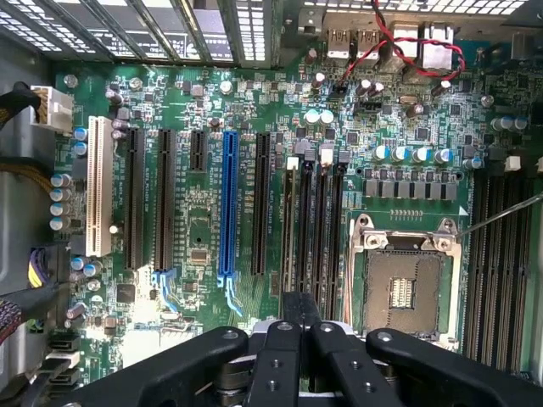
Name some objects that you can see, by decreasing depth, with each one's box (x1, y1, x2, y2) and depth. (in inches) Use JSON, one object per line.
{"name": "green motherboard", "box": [56, 42, 543, 383], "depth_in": 8.3}
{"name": "white power connector", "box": [30, 86, 74, 137], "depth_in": 7.6}

